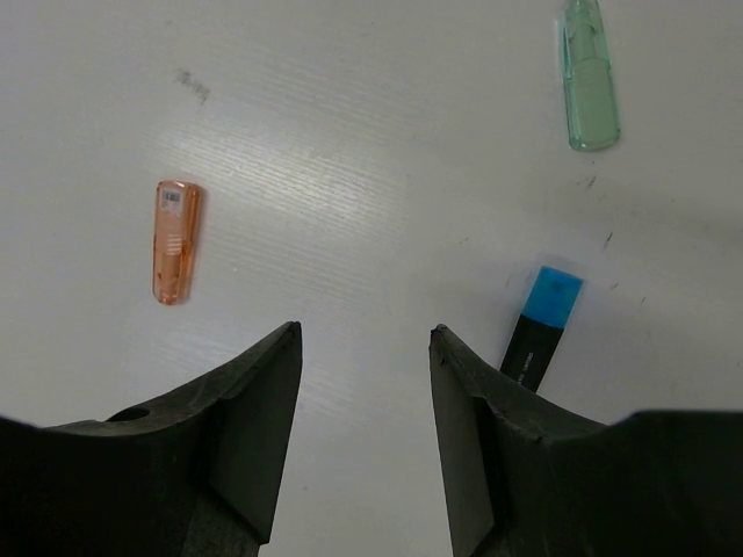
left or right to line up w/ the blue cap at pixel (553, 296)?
Right
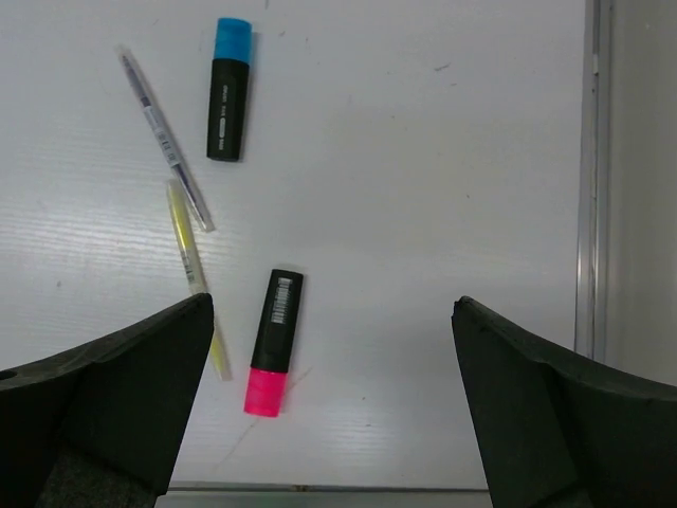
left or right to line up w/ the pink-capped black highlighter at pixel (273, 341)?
Left
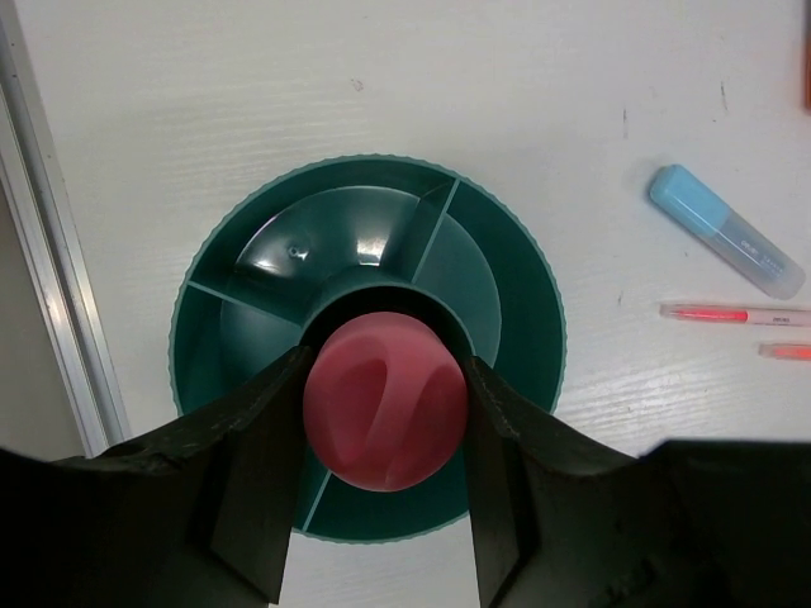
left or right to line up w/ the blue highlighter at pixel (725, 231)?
Right
